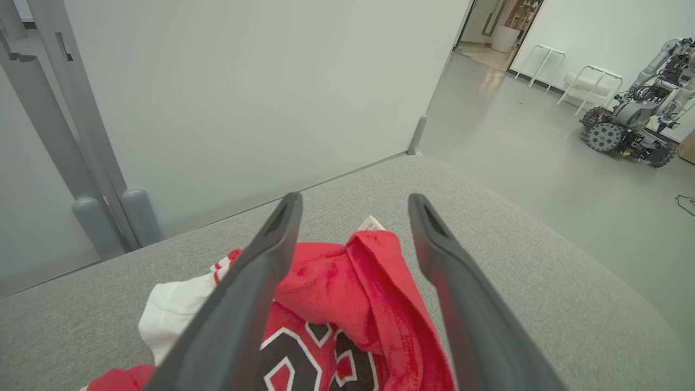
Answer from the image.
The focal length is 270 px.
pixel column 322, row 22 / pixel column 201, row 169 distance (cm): 38.8
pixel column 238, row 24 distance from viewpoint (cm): 43.6
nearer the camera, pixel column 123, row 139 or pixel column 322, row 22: pixel column 123, row 139
